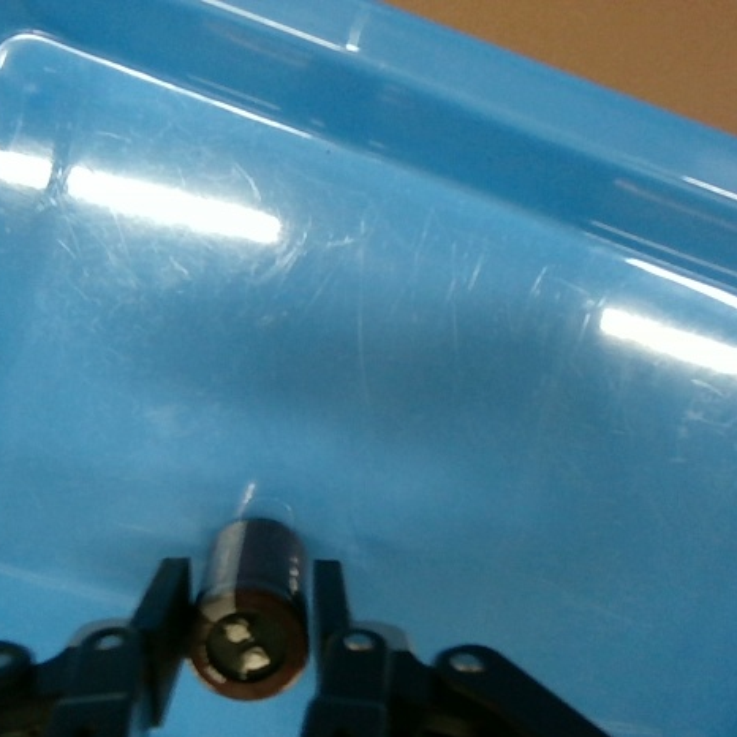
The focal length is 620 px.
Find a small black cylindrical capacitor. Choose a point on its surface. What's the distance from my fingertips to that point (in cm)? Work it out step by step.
Where the fingertips would meet: pixel (249, 618), depth ≈ 16.4 cm
Small black cylindrical capacitor: pixel (249, 636), depth ≈ 14.3 cm
Forward = object depth − fingertip depth = 14.3 − 16.4 = -2.1 cm
Right of the fingertips ≈ 0.1 cm
Down from the fingertips ≈ -0.4 cm
Straight-line distance = √(forward² + right² + down²) = √((-2.1)² + 0.1² + (-0.4)²) = 2.1 cm
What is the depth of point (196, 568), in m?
0.19
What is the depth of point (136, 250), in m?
0.17
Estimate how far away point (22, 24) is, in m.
0.16
